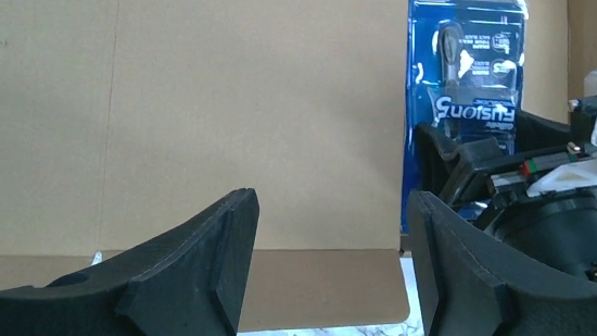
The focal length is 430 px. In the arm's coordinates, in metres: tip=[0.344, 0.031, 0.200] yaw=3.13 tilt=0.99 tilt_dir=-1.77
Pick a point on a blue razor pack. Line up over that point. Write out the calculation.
Blue razor pack: at (464, 78)
Going straight down, the gripper lands at: (287, 194)
Offset right in the image ≈ 0.143 m
Offset up in the image ≈ 0.091 m
Image right, in the arm's axes = (cos(yaw), sin(yaw)) = (cos(3.13), sin(3.13)) = (-1.000, 0.012)
Image up, in the arm's axes = (-sin(yaw), cos(yaw)) = (-0.012, -1.000)
Move = offset right × image right + offset up × image up = 0.143 × (-1.000, 0.012) + 0.091 × (-0.012, -1.000) = (-0.144, -0.089) m
Target = tip + move = (0.344, 0.031) + (-0.144, -0.089) = (0.200, -0.058) m
Length of the move = √((-0.144)² + (-0.089)²) = 0.169 m
Lined up before moving (within 0.02 m)? 0.169 ≥ 0.02, so no
